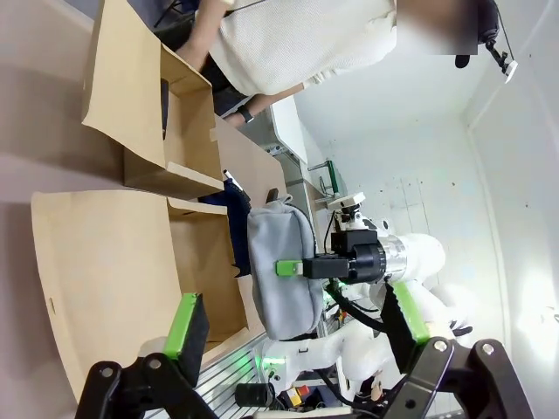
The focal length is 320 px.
What's the range from the camera to the spot at (156,122)?
[A] 1571 mm [B] 429 mm [C] 661 mm [D] 1019 mm
[B]
how far away is the spot at (302,20) from the camera in this shot
[A] 728 mm [B] 438 mm
[A]
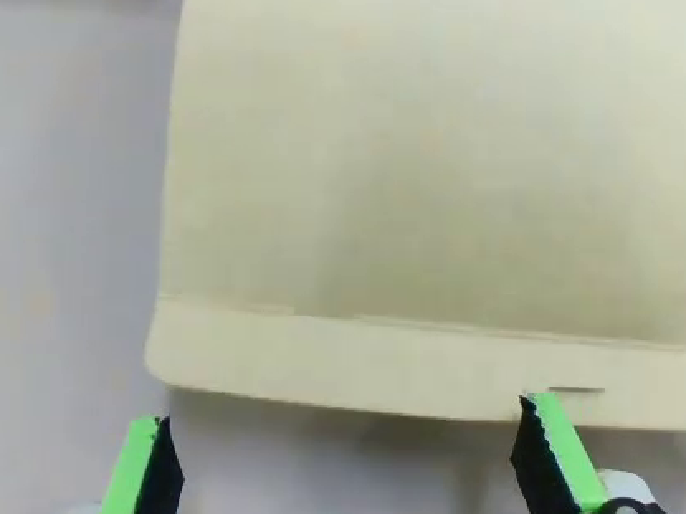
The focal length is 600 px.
What's the range from the camera to the spot at (562,415)?
[A] 85 mm [B] 123 mm
[B]
how far away is the spot at (440,19) from the camera in this shot
[A] 40 mm [B] 80 mm [C] 321 mm [D] 160 mm
[D]
